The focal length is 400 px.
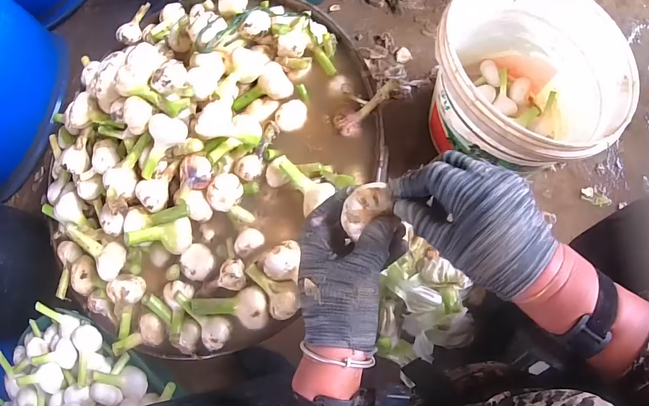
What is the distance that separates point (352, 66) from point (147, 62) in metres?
0.300

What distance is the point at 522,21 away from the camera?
0.554 meters

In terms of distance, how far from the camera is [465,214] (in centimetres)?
25.9

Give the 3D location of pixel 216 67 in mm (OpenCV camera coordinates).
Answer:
(-157, -193, 525)

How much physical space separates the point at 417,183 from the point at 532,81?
1.851 feet

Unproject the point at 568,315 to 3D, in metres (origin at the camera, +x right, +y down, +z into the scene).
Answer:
(0.177, 0.079, 0.240)

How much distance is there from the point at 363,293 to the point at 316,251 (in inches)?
2.20

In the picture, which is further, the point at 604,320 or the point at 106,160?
the point at 106,160

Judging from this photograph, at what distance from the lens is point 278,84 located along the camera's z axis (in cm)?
57.3

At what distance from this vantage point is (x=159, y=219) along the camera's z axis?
0.511m

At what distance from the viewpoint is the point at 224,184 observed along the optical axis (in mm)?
535

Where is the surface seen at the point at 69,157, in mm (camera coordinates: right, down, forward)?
(-406, -84, 527)

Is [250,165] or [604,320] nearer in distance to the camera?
[604,320]

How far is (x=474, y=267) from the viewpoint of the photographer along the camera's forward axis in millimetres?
264

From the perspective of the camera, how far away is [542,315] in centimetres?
25.1

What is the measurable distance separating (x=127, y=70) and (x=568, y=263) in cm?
52.1

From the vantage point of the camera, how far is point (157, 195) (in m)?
0.507

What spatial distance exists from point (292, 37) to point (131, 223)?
0.359 metres

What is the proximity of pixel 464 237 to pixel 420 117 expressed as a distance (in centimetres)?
52.4

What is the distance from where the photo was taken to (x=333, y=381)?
0.931ft
